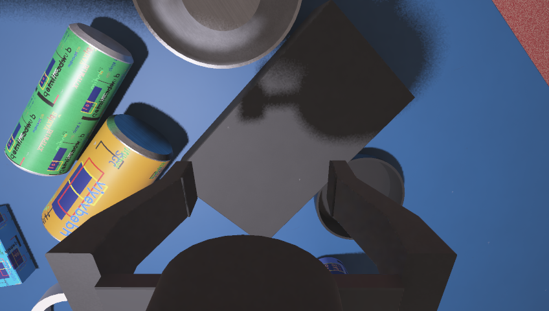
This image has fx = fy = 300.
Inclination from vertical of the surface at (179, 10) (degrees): 50 deg
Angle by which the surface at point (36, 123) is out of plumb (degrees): 77 deg
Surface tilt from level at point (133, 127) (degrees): 90 deg
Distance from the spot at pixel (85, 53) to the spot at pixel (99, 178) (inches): 4.0in
